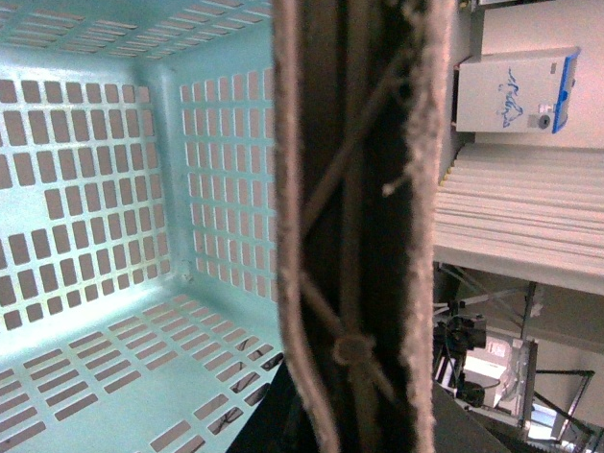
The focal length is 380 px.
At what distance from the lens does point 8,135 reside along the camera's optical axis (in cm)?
24.9

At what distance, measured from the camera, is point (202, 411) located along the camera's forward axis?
246mm

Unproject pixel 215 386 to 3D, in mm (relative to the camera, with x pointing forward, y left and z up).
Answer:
(264, 60, -111)

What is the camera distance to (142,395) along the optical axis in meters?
0.256

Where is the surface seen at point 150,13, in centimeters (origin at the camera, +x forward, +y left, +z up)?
(20.9, 8.3, 11.6)

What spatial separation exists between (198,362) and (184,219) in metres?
0.130

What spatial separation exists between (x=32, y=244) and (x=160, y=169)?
0.370 ft

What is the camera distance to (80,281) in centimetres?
30.3

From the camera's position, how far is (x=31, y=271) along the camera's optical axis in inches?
10.87

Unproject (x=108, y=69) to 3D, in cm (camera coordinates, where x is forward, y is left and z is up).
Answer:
(28.4, 14.4, 11.7)

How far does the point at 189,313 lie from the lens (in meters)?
0.336

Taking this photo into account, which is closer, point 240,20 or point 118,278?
point 240,20

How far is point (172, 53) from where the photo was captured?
0.948ft

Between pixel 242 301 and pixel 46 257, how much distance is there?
0.502ft

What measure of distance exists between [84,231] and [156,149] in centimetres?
8.8

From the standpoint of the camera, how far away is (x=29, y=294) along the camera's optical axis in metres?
0.278

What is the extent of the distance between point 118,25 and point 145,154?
0.379 feet

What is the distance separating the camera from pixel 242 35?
0.253 m

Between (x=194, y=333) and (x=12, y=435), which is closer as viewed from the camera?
(x=12, y=435)

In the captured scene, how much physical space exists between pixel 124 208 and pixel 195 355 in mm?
134
